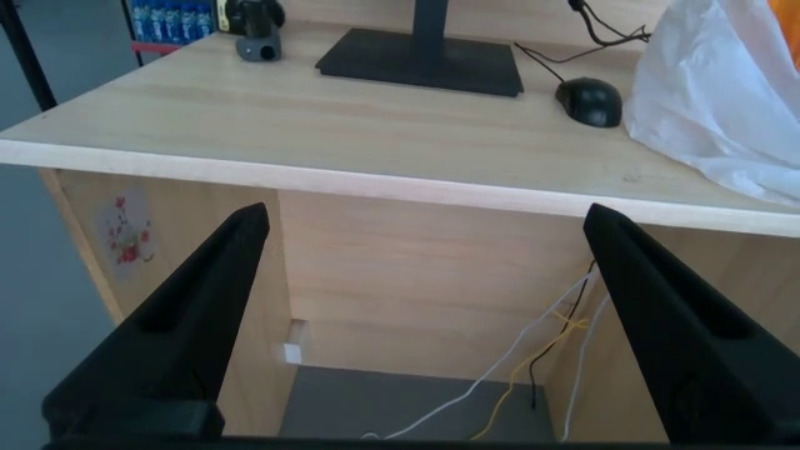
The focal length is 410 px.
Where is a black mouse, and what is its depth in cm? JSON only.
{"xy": [590, 99], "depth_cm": 38.3}
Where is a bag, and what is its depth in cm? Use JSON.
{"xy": [713, 105], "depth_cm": 30.7}
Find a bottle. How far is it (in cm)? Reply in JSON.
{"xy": [188, 24], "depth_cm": 122.1}
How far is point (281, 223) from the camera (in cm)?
83.5
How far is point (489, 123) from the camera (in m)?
0.36
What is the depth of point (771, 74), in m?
0.28
